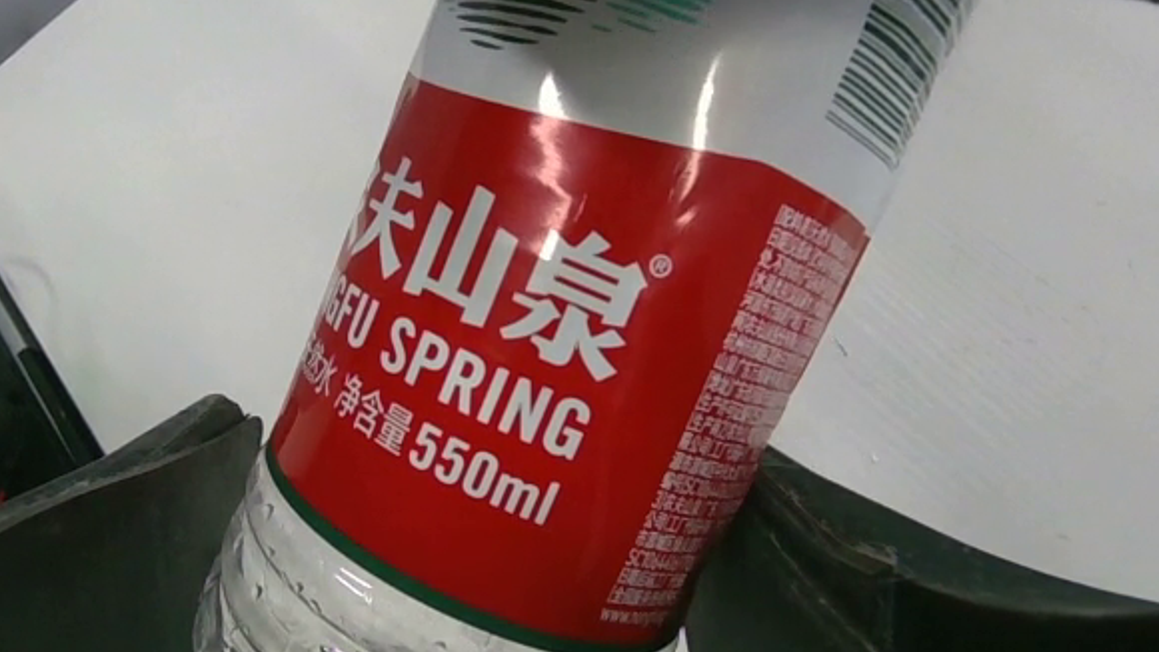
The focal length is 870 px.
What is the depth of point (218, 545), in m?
0.12
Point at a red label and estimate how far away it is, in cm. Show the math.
Position in the image: (590, 279)
Opposite edges: (460, 615), (644, 140)
Apparent size = √((644 − 460)² + (615 − 140)²) = 509 px
True size ≈ 5.1 cm
Depth = focal length × true size / apparent size = 870 × 5.1 / 509 = 8.7 cm
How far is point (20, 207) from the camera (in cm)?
53.3
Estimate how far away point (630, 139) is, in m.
0.08
